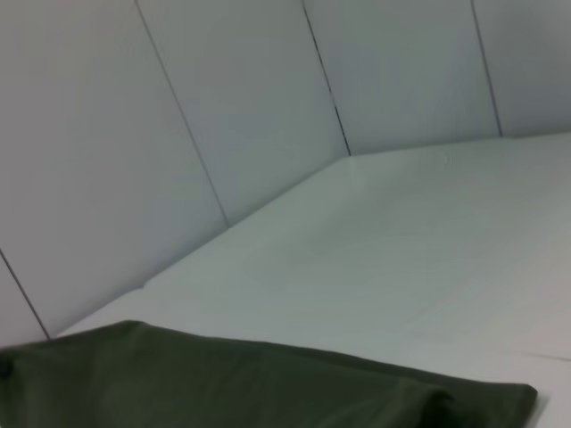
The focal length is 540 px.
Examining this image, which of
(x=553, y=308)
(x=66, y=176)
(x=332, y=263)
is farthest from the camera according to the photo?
(x=66, y=176)

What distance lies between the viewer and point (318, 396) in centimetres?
47.5

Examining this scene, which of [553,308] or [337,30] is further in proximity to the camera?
[337,30]

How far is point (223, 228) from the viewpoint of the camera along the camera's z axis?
1.078 meters

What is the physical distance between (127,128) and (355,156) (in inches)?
21.26

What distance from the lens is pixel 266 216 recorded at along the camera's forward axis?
41.79 inches

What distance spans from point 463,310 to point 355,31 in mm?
741

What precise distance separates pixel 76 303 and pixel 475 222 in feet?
2.093

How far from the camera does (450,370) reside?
446 millimetres

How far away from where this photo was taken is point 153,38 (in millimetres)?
953

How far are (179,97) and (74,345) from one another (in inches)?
18.79

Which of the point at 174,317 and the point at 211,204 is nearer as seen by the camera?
the point at 174,317

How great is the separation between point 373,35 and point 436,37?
13.8cm

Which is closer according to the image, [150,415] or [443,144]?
[150,415]

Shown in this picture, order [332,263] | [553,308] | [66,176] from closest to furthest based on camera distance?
[553,308] → [332,263] → [66,176]

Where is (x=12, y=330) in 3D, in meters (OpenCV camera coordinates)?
(-0.426, 0.176, 0.837)

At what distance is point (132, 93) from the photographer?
93.6 cm

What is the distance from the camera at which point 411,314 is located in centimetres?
54.6

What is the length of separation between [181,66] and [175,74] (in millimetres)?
20

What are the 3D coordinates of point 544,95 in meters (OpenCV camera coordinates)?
(0.422, -0.199, 0.908)

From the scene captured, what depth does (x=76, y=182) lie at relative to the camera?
887 mm

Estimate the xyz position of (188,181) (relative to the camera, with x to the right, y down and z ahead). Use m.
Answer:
(-0.192, -0.065, 1.020)

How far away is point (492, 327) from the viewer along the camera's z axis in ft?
1.572
